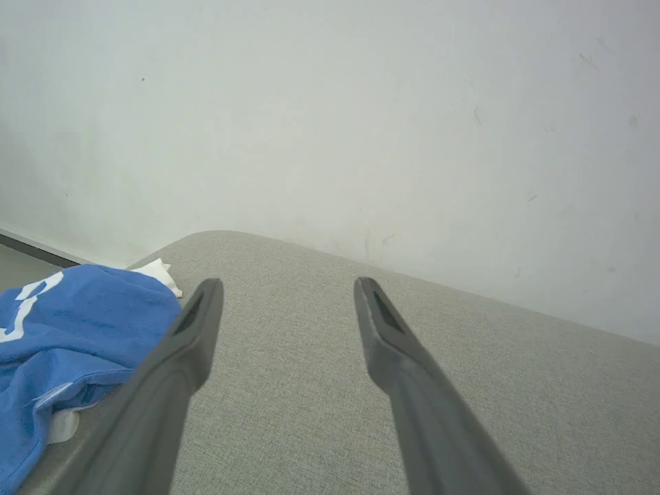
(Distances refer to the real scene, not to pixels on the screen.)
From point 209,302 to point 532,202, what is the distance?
1.934 feet

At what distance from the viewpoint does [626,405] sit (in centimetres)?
30.4

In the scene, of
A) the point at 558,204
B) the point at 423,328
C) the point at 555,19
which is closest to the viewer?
the point at 423,328

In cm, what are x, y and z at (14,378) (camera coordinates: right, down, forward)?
(-20.8, 8.7, 20.0)

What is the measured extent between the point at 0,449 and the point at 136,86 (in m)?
0.681

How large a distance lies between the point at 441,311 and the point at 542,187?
0.984 ft

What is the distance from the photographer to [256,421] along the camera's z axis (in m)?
0.245

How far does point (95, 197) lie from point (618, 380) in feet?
3.389

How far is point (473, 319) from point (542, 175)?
0.290m

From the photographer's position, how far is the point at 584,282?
1.920ft

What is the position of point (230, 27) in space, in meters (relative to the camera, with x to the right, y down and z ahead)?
(-0.171, -0.381, 0.555)

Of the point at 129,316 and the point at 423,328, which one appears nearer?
the point at 129,316

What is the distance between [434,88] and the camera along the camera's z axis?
522mm

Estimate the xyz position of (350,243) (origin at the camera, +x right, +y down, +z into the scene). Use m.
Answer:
(0.039, -0.007, 0.674)

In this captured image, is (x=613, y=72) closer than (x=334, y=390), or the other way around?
(x=334, y=390)

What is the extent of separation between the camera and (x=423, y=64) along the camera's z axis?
51.1cm

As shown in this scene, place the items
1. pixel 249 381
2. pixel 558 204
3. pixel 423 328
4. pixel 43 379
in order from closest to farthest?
pixel 43 379, pixel 249 381, pixel 423 328, pixel 558 204

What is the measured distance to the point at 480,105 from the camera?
0.515 metres

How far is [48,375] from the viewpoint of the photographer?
209 millimetres

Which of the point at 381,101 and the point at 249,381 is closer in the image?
the point at 249,381

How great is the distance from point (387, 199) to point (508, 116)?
0.220 meters

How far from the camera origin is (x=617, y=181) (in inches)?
20.10

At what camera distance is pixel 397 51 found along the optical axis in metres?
0.512
